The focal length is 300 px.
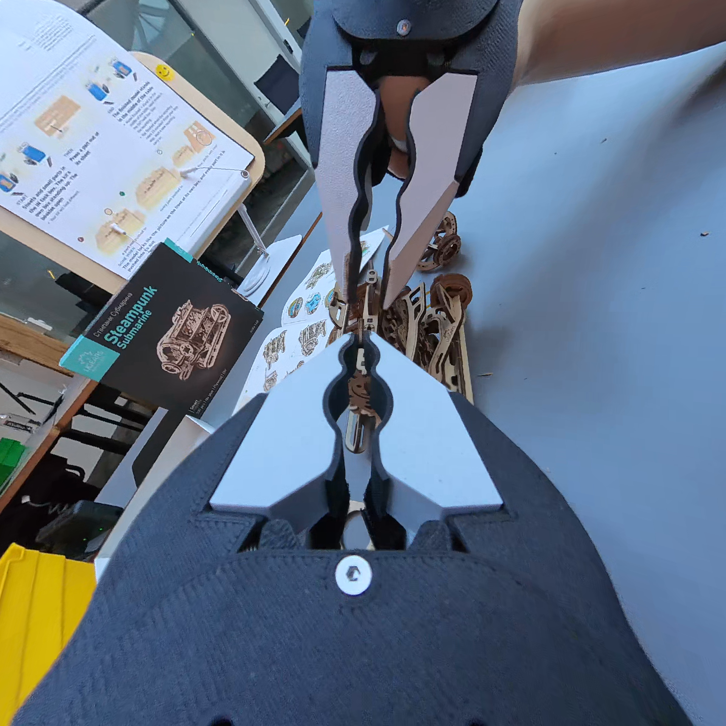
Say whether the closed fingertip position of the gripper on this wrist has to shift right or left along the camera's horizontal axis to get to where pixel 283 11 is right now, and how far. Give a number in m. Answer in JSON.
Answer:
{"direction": "left", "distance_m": 1.088}

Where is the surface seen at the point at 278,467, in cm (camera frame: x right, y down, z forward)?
(-2.0, 2.5, 7.3)

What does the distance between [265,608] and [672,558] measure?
15.9 centimetres

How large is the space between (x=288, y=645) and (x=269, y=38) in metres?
6.139

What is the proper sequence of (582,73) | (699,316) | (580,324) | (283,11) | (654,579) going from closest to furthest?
(654,579) < (699,316) < (580,324) < (582,73) < (283,11)

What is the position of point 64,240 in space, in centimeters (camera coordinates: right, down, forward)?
(-40.3, -16.5, 41.1)

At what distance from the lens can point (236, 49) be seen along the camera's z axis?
3.849 m

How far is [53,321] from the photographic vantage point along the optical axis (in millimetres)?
3193

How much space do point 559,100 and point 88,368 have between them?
60.1 centimetres

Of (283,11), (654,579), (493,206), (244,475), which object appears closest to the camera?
(244,475)

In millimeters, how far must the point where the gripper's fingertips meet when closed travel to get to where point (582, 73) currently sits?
251

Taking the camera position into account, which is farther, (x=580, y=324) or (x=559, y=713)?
(x=580, y=324)

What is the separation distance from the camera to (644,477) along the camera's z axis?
0.136 meters

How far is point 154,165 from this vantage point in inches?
17.91

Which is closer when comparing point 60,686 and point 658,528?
point 60,686

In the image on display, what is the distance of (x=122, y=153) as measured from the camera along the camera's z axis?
0.438 meters

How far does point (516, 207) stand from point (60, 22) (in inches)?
25.89

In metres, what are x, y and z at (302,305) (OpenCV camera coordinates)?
(-0.083, -0.078, 0.414)

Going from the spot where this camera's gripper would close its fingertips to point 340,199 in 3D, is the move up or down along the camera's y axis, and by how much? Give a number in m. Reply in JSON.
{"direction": "up", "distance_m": 0.064}

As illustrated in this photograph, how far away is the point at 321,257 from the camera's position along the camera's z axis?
49.1 centimetres

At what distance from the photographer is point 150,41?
10.893 feet

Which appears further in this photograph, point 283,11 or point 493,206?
point 283,11

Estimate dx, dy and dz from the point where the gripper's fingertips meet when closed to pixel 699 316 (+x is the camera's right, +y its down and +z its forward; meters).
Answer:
(0.170, -0.009, 0.000)

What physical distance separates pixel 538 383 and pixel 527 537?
0.484ft

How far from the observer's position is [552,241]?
231 mm

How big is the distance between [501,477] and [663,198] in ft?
0.799

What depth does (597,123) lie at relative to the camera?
26.6cm
